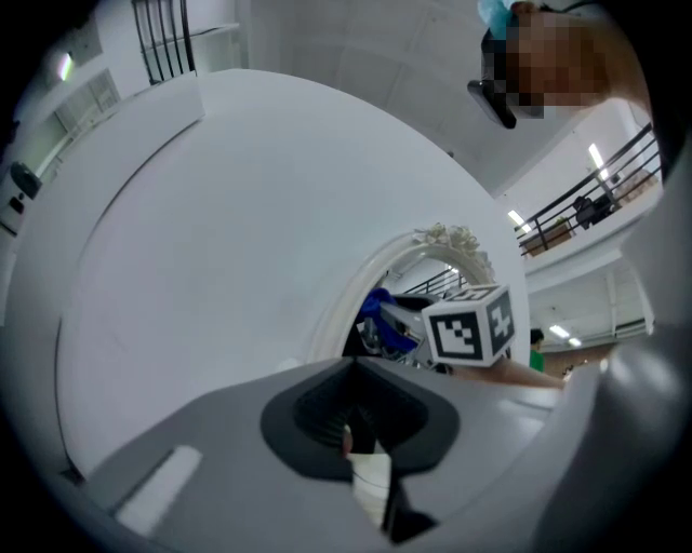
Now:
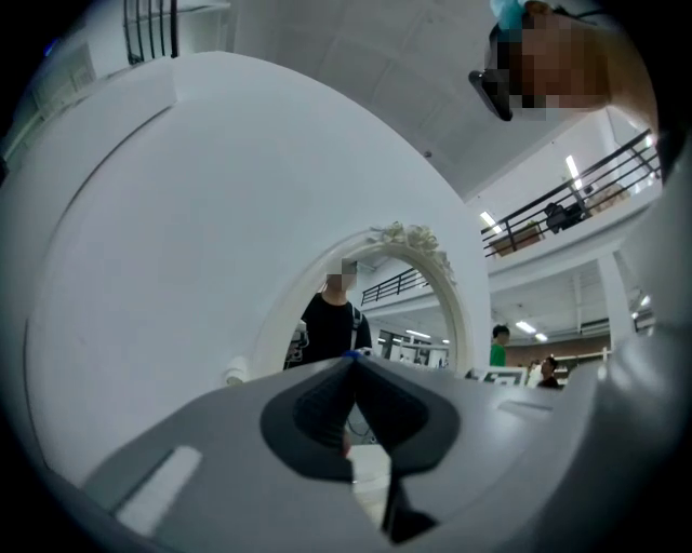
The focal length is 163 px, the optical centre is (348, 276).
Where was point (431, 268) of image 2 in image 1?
[473, 269]
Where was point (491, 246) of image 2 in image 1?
[522, 246]
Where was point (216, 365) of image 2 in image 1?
[265, 370]
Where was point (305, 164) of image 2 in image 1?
[342, 170]
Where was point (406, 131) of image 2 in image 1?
[425, 132]
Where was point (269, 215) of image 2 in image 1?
[315, 220]
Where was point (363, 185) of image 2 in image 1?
[400, 188]
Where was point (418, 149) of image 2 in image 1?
[445, 150]
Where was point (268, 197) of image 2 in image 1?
[311, 202]
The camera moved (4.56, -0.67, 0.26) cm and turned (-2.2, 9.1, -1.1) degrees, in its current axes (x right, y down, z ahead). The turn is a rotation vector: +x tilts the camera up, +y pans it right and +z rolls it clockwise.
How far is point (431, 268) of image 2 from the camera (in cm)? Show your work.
Same point in image 1: (473, 269)
Lens distortion: too large to triangulate
Estimated depth ≈ 42.9 cm
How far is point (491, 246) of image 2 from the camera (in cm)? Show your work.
Same point in image 1: (522, 246)
Lens distortion: too large to triangulate
Estimated depth ≈ 240.5 cm
